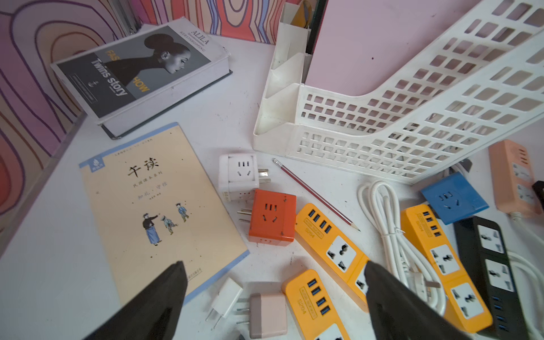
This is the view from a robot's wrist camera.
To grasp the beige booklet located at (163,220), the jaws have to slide left.
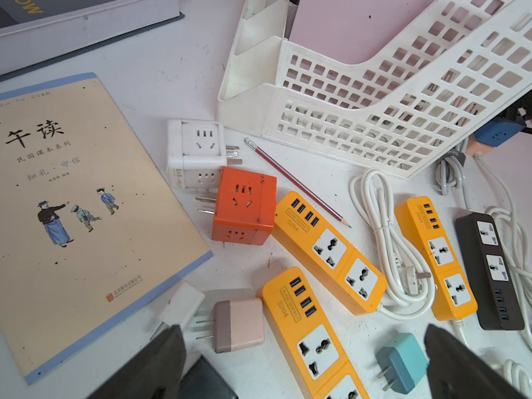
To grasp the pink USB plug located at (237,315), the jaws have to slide left.
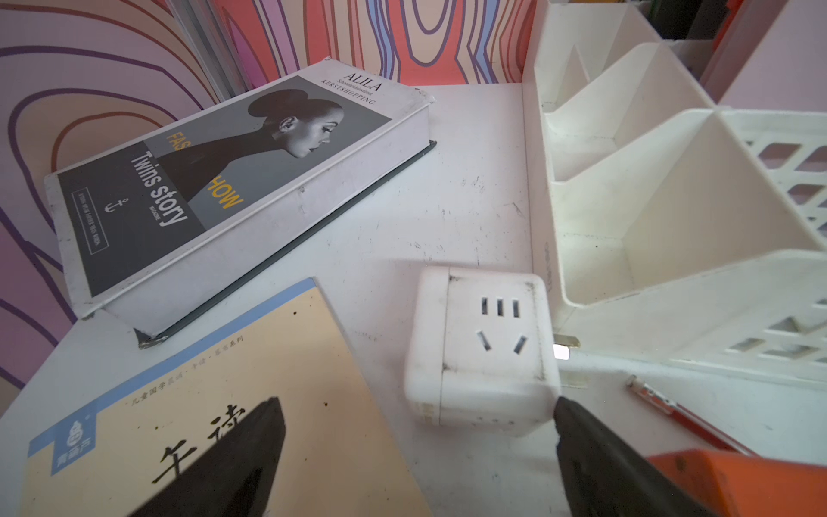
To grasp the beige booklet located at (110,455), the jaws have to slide left.
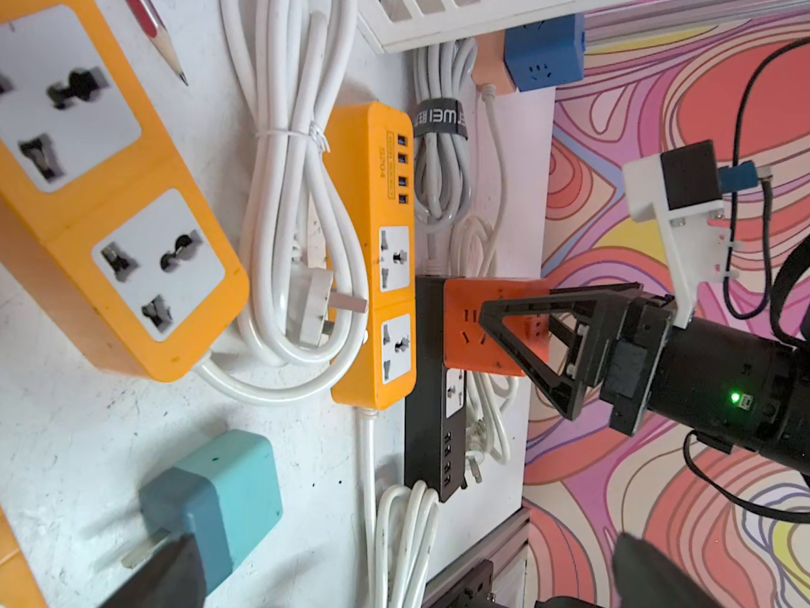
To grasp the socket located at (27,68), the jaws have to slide left.
